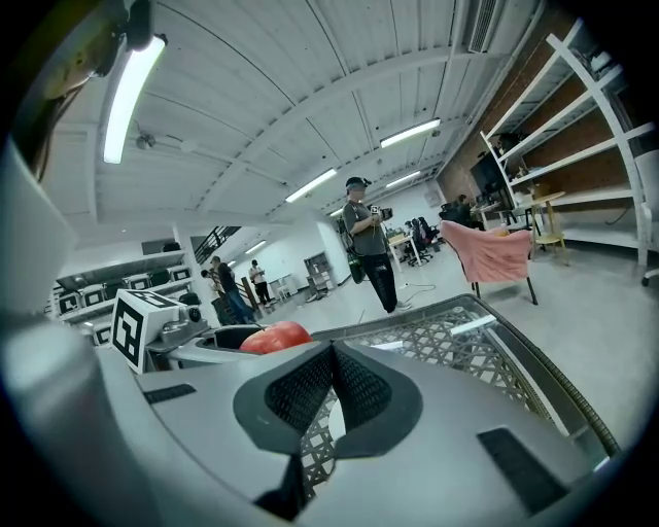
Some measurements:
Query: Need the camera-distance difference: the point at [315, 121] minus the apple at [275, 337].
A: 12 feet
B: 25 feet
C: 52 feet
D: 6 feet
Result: D
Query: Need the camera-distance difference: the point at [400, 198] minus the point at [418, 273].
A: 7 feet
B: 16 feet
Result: A
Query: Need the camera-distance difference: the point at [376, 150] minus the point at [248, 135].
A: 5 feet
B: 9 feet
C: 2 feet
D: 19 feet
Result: A
